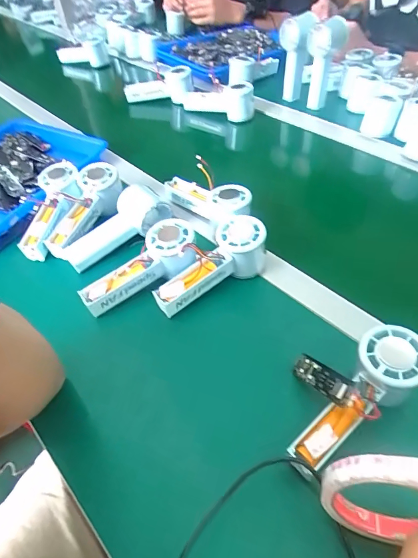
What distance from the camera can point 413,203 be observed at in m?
0.689

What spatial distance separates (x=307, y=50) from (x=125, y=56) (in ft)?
1.813

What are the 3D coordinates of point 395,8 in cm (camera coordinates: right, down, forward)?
(50.1, -72.7, 100.0)

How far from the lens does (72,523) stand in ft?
1.457

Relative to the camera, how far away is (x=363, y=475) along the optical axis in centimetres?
23.4

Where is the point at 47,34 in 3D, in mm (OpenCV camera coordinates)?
(-602, -910, 1388)

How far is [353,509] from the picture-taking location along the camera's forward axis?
0.281 m

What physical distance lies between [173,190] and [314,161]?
1.263 feet

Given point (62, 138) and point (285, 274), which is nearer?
point (285, 274)

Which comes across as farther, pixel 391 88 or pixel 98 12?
pixel 98 12

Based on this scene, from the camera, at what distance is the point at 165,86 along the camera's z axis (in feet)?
2.720

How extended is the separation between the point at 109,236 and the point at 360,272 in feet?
2.570

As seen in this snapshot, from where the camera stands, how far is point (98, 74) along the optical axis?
106.2cm

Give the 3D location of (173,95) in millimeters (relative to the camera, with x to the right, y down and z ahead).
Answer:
(-81, -415, 842)

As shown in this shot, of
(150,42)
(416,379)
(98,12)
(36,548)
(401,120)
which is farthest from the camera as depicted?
(98,12)

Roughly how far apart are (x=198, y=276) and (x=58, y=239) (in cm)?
20.4

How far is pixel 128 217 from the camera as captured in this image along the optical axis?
20.22 inches

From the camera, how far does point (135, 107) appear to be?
872 millimetres

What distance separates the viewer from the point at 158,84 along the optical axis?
2.719 feet

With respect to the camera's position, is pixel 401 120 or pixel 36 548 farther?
pixel 401 120

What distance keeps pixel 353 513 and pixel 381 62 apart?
880 mm

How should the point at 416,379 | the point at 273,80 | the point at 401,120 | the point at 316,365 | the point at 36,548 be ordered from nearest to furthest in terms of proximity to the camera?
the point at 416,379
the point at 316,365
the point at 36,548
the point at 401,120
the point at 273,80

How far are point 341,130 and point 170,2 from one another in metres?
0.812
